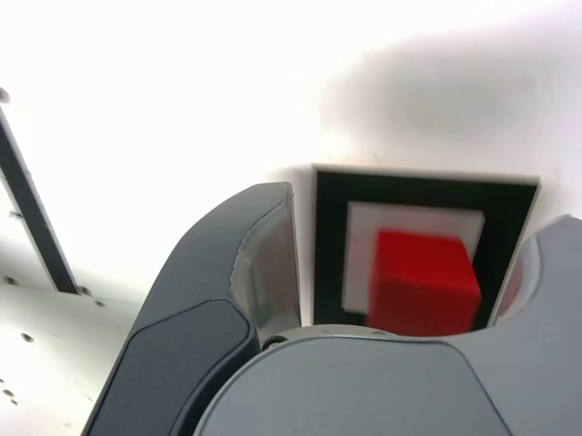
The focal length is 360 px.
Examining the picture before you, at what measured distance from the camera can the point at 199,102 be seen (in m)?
0.164

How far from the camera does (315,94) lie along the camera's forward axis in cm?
15.2

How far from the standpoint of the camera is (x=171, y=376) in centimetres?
6.2

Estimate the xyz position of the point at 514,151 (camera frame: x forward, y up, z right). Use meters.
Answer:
(0.146, 0.028, 0.094)

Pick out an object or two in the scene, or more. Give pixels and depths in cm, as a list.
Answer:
- red cube (426, 282): 14.2 cm
- black strip (31, 213): 22.4 cm

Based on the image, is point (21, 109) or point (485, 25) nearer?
point (485, 25)

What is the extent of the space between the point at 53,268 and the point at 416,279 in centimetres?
24.0

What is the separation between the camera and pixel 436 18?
0.129 metres

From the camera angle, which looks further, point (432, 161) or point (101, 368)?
point (101, 368)

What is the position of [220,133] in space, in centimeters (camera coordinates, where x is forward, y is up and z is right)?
(17.0, 4.1, -3.2)

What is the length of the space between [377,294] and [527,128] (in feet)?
0.296

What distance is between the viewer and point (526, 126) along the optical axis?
141 millimetres

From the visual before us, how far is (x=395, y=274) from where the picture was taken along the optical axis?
146 millimetres

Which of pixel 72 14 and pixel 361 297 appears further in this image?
pixel 361 297

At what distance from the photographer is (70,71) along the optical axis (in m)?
0.170

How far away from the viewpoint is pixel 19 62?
0.568 feet

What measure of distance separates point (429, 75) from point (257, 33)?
2.80 inches

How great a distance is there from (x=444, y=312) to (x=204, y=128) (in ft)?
0.441
